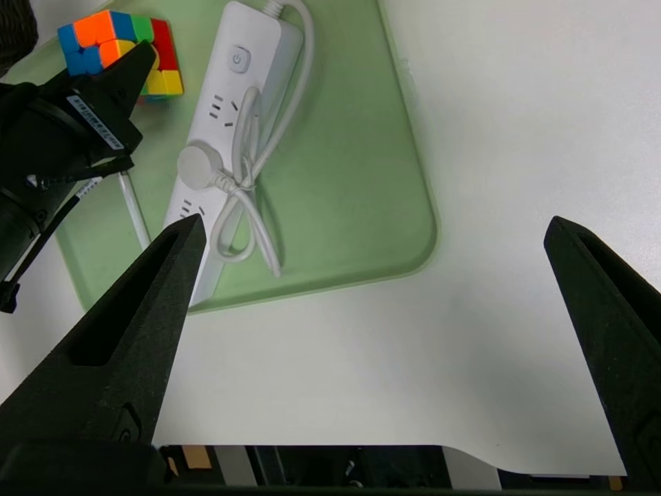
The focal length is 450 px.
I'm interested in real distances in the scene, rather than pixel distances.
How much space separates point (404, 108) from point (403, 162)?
36 millimetres

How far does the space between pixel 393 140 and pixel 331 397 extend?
218 millimetres

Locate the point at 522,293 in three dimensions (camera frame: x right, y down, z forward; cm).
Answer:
(12.8, 3.0, 29.7)

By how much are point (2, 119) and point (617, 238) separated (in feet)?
1.192

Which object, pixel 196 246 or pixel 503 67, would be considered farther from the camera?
pixel 503 67

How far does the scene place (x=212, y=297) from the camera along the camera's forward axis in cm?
40.4

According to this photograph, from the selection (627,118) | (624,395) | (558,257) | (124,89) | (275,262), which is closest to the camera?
(624,395)

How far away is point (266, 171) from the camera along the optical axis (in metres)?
0.354

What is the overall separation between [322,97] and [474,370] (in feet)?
0.742

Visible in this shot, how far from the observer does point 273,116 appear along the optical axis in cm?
33.0

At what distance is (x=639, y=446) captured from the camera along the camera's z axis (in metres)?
0.077

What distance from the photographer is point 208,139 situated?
1.083 feet

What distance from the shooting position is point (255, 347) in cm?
40.1

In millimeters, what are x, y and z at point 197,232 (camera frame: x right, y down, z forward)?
(-34, -4, 114)

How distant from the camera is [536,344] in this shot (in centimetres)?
30.0

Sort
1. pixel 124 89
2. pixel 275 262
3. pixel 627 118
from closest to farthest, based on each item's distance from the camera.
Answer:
pixel 627 118 < pixel 124 89 < pixel 275 262

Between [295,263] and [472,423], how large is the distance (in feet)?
0.598

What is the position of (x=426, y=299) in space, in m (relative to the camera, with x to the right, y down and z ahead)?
(0.070, 0.037, 0.325)

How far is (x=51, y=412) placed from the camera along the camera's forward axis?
0.210 feet

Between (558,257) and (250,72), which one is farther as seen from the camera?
(250,72)

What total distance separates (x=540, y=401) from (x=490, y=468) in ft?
0.264

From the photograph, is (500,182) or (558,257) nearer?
(558,257)

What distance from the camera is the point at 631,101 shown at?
0.819ft
